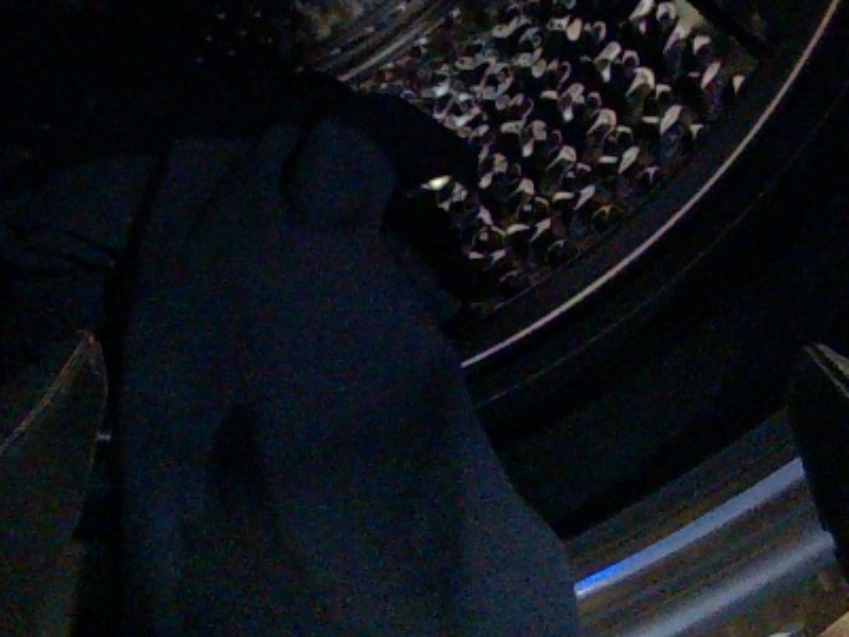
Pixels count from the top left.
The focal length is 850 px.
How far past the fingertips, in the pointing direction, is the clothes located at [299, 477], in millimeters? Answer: 101 mm
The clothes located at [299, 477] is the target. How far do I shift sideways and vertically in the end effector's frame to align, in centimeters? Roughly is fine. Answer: 3 cm left; 13 cm down
